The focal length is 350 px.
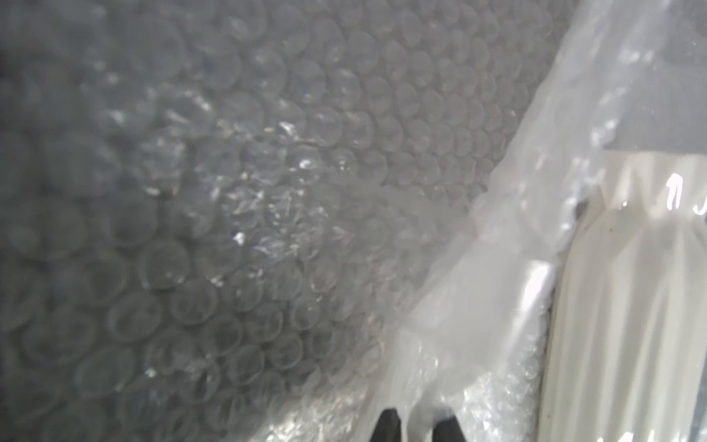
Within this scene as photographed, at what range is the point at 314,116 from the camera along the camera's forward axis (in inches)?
3.45

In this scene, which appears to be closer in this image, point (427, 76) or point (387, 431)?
point (387, 431)

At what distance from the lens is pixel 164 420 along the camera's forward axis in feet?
0.278

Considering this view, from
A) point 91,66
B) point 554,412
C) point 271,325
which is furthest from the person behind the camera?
point 554,412

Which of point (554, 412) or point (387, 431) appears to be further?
point (554, 412)

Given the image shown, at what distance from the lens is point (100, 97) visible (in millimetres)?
71

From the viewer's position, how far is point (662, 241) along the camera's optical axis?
0.105m

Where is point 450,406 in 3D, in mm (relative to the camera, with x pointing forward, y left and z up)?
(121, -36, -64)

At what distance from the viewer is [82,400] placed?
0.078 metres

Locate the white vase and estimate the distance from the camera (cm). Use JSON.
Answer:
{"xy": [629, 337], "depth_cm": 10.9}

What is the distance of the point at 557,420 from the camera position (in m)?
0.132

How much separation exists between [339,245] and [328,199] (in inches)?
0.50

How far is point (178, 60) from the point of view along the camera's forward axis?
0.074 metres

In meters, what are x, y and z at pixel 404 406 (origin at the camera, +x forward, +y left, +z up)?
(0.115, -0.018, -0.060)

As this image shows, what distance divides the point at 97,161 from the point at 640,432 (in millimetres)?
178

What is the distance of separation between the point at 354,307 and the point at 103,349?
0.057 m

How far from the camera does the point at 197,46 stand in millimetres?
75
